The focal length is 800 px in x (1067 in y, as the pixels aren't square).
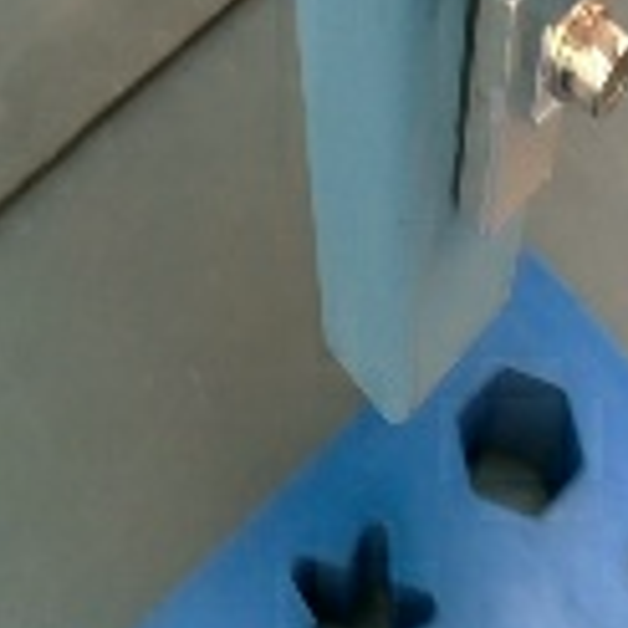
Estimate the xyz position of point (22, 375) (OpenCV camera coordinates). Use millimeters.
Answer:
(-122, 19, 351)

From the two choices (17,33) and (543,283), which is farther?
(17,33)

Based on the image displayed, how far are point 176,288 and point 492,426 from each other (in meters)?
0.150

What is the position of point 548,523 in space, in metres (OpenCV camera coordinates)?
(0.075, 0.050, 0.250)

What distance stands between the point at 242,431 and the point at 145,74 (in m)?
0.165

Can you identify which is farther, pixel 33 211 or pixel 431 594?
pixel 33 211

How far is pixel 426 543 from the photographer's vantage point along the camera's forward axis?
251 mm

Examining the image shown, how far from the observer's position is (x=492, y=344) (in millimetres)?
279

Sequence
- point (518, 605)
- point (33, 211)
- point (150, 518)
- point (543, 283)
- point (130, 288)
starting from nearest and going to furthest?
1. point (518, 605)
2. point (543, 283)
3. point (150, 518)
4. point (130, 288)
5. point (33, 211)

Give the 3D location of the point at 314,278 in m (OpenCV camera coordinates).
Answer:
(0.001, -0.012, 0.359)

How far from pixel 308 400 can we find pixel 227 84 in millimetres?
149

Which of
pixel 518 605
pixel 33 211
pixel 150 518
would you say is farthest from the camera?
pixel 33 211

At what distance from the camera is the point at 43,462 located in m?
0.332

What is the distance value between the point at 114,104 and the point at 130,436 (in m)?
0.142

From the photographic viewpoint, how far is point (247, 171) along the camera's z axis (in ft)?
1.279

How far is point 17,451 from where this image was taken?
1.100 ft

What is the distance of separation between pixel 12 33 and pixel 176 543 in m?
0.199

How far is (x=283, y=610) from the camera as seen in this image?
247 millimetres

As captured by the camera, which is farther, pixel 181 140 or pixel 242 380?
pixel 181 140

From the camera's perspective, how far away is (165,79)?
0.421 meters

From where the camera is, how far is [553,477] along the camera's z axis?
291mm

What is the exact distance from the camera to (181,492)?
0.321 metres

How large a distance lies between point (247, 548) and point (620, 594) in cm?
11.6
